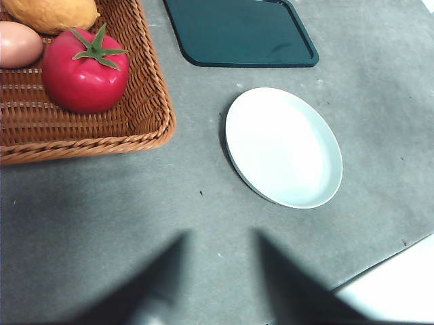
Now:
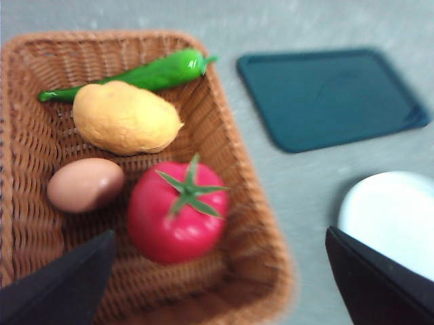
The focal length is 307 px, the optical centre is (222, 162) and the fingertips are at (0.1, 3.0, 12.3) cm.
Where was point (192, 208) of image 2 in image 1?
[97, 61]
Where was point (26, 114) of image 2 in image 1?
out of view
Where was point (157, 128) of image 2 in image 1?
[75, 7]
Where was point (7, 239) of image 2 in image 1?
out of view
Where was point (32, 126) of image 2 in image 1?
out of view
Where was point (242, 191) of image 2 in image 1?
[145, 68]
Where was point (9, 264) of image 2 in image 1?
out of view
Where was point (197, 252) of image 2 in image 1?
[100, 96]
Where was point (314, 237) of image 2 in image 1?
[208, 126]
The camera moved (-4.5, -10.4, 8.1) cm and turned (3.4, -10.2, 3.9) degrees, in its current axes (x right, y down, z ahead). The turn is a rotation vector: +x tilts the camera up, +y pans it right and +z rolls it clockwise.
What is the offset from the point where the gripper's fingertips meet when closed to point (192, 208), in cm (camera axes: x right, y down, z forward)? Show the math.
Match in image 1: (97, 61)
Lens distortion: small
With the camera's turn undone = (97, 61) rotated by (-3.4, 10.2, -3.9) degrees = (153, 92)
Disparity in y = 92 - 208 = -116 px
Pixels from centre = 92 - 162 = -70 px
Depth = (focal length × move down - pixels from centre × move ahead) / disparity = (307 × (-10.4) - (-70) × 8.1) / (-116) = (-3192.8 - (-567)) / (-116) = -2625.8 / (-116) = 22.6 cm
Right of the camera = (x - centre x) × depth / focal length = (192 - 222) × 22.6 / 307 = -2.2 cm
Down from the camera = (y - centre y) × depth / focal length = (208 - 162) × 22.6 / 307 = 3.4 cm
Offset = (right, down, depth) - fingertips = (-2.2, 3.4, 22.6) - (0.1, 3.0, 12.3) = (-2.3, 0.4, 10.3) cm
Is that point where the fingertips would close? no
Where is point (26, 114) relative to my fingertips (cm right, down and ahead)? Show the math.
Match in image 1: out of view, so can't triangulate
Depth ≈ 27.0 cm
Right of the camera = (x - centre x) × depth / focal length = (26 - 222) × 27.0 / 307 = -17.2 cm
Down from the camera = (y - centre y) × depth / focal length = (114 - 162) × 27.0 / 307 = -4.2 cm
Offset = (right, down, depth) - fingertips = (-17.2, -4.2, 27.0) - (0.1, 3.0, 12.3) = (-17.3, -7.2, 14.7) cm
Is that point where the fingertips would close? no
